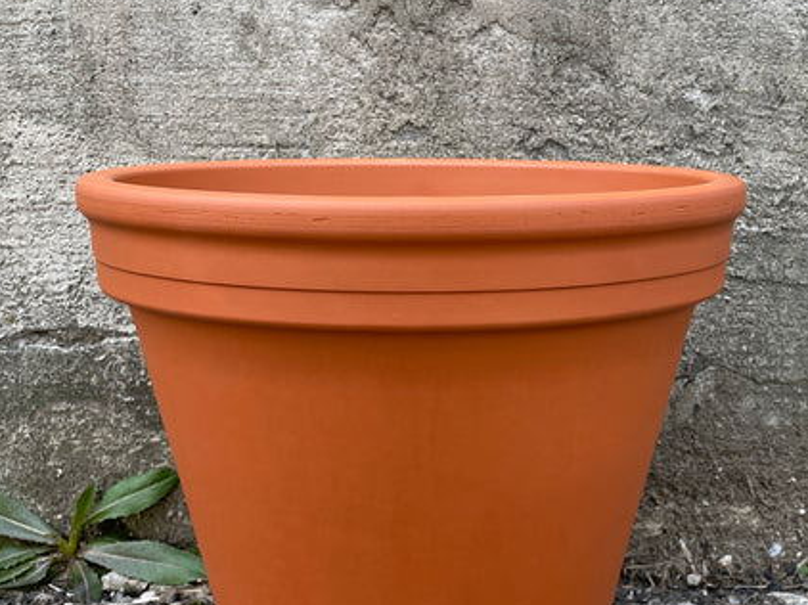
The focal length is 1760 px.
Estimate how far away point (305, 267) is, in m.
0.741
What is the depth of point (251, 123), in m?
0.975
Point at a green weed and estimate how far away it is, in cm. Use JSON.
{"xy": [56, 552], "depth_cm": 100.0}
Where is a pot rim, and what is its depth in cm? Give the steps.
Location: (416, 209)
Edges: (77, 198), (743, 198)
Size in pixels = 743 - 77 = 666 px
True size: about 28.5 cm
Depth = focal length * true size / size in pixels = 1760 * 28.5 / 666 = 75.3 cm
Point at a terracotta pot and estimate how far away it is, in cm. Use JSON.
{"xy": [410, 412], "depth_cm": 76.8}
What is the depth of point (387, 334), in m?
0.752
